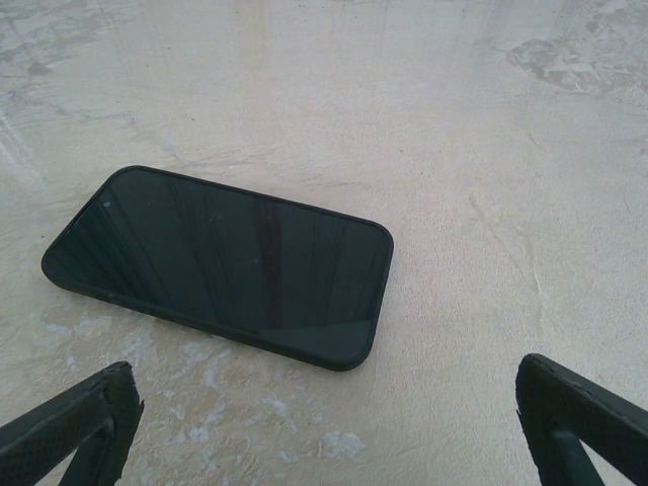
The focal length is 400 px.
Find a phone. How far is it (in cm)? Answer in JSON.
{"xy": [266, 272], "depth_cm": 17.6}
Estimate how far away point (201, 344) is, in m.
0.163
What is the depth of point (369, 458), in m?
0.139
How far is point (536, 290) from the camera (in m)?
0.182
